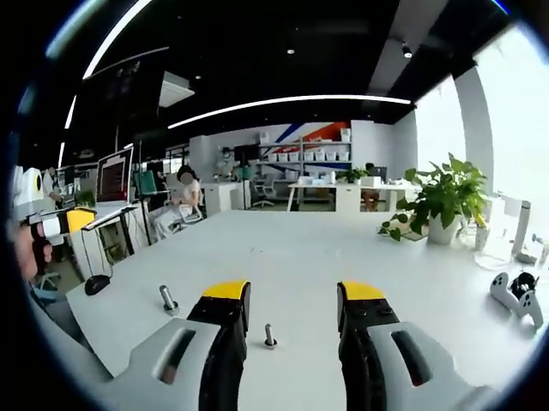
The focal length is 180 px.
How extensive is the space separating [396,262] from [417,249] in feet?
0.483

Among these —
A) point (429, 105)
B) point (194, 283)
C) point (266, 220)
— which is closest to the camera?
point (194, 283)

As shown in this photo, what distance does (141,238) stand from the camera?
1608 millimetres

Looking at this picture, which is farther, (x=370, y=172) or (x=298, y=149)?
(x=298, y=149)

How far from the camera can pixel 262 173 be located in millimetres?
4588

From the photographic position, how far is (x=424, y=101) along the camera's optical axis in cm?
234.8

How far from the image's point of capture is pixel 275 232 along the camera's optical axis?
2.630 ft

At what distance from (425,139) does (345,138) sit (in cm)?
209.3

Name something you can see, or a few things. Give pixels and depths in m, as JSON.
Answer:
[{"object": "thinner bolt", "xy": [269, 336], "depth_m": 0.230}]

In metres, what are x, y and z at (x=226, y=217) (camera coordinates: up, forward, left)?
(-0.086, 1.082, 0.378)

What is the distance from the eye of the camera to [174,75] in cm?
206.0

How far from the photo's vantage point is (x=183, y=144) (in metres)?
4.597

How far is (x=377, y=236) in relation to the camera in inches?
27.15

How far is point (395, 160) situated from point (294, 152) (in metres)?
2.551

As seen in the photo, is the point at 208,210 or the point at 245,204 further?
the point at 245,204

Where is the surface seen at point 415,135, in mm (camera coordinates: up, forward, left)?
(1396, 2831, -2604)

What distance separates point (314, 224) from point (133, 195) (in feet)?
7.855

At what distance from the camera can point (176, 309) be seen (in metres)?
0.282
